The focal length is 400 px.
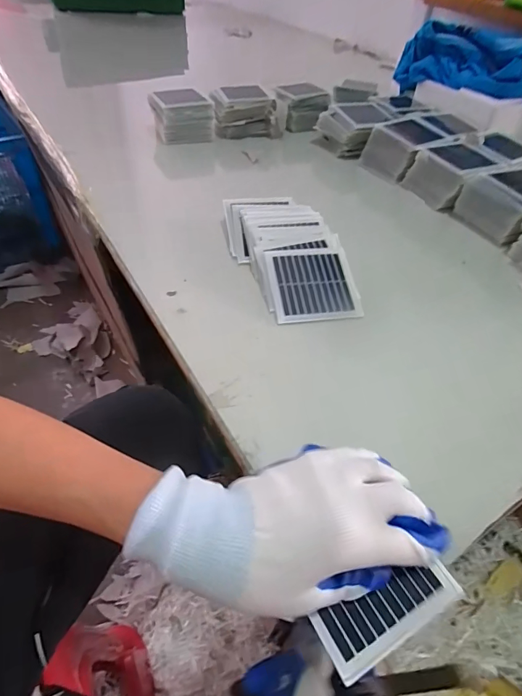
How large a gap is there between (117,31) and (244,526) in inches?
88.81

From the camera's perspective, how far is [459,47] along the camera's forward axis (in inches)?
30.69

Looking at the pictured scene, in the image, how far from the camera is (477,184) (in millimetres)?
562

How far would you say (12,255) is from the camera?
67.14 inches

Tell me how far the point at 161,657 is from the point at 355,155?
39.90 inches

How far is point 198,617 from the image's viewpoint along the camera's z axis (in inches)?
32.84

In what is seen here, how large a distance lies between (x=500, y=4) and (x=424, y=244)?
0.507 meters

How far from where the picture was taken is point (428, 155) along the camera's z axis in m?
0.611

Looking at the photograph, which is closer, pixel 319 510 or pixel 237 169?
pixel 319 510

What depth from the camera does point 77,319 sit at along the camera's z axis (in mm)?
1486

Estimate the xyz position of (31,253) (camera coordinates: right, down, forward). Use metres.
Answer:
(-0.989, -0.408, 1.720)

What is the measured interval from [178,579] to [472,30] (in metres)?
1.027

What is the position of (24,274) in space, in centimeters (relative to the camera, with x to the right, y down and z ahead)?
(-95.5, -29.8, 161.7)

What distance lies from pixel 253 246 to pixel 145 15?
187.6 cm

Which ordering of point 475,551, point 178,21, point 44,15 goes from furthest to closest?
1. point 44,15
2. point 178,21
3. point 475,551

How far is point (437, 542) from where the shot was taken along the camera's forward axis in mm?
256

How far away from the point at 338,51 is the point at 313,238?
1496 millimetres

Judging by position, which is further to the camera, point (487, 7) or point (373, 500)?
point (487, 7)

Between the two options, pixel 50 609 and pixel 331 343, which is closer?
pixel 50 609

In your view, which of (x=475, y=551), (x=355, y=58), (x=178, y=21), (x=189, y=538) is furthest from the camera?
(x=178, y=21)

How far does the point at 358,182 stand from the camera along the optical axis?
2.440ft

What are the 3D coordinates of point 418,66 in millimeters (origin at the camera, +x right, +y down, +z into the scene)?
(317, -565, 803)

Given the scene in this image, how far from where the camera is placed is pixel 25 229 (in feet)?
5.361
